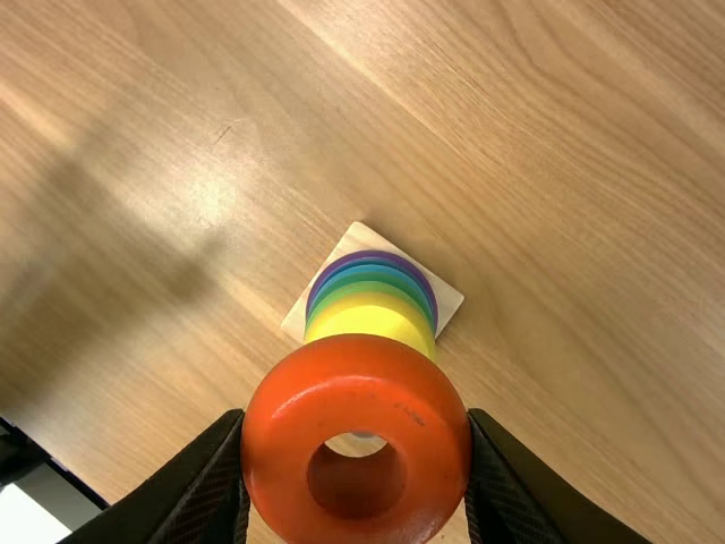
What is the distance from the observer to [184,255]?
295 mm

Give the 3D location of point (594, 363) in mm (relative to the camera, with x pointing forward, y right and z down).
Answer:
(291, 159, 59)

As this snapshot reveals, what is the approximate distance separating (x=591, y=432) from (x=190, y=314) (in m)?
0.283

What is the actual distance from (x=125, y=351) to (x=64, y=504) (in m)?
0.144

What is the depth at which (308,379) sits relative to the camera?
0.277 feet

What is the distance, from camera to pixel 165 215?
293 mm

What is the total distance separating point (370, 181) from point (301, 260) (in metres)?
0.068

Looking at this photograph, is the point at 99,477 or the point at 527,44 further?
the point at 99,477

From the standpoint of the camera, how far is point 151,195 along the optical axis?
292 mm

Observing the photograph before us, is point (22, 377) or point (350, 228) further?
point (22, 377)

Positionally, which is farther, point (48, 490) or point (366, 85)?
point (48, 490)

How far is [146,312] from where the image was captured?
0.980 feet

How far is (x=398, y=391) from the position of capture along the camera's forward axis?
83mm

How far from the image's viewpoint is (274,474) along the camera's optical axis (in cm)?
8.4

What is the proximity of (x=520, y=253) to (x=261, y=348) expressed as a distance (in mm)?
183

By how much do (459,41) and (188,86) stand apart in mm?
177

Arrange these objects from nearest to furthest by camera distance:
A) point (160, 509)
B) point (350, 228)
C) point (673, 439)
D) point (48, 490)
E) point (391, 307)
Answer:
1. point (160, 509)
2. point (391, 307)
3. point (350, 228)
4. point (673, 439)
5. point (48, 490)

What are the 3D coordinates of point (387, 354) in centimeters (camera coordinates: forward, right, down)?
(8.7, 0.6, 1.6)

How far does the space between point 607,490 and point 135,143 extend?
1.298ft

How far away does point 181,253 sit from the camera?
11.61 inches

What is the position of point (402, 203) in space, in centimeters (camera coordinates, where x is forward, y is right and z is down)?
(28.7, 3.1, -4.6)

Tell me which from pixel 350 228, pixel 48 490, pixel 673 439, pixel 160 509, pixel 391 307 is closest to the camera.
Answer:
pixel 160 509

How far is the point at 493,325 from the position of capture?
0.955 feet
